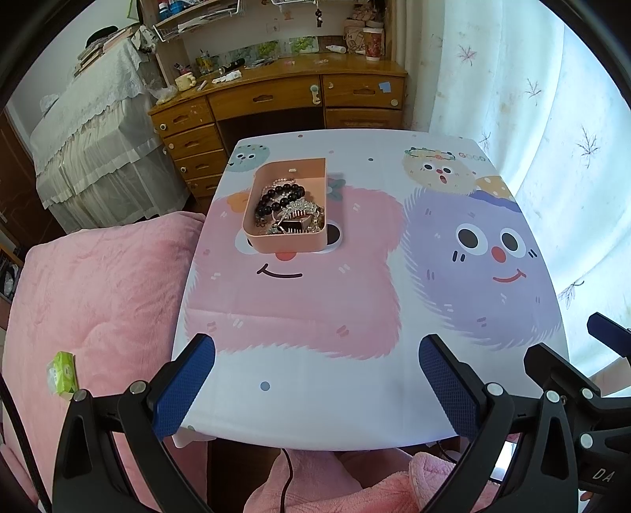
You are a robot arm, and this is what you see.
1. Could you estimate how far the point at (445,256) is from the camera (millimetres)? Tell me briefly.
About 348 mm from the camera.
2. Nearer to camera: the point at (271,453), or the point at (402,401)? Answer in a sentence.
I'd say the point at (402,401).
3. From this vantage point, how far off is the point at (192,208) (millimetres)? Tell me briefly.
1359 mm.
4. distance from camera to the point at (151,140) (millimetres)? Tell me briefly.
Estimated at 960 mm.
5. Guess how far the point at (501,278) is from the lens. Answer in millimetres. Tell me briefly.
Approximately 316 mm.
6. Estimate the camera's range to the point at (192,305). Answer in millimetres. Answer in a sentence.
Its depth is about 350 mm.
